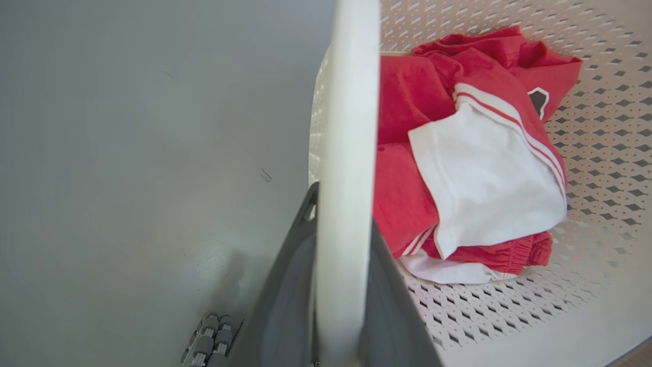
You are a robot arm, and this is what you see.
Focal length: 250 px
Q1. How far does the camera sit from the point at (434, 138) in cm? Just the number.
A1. 15.3

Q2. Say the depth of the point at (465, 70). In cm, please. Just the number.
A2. 16.0

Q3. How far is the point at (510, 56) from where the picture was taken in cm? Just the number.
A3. 17.1

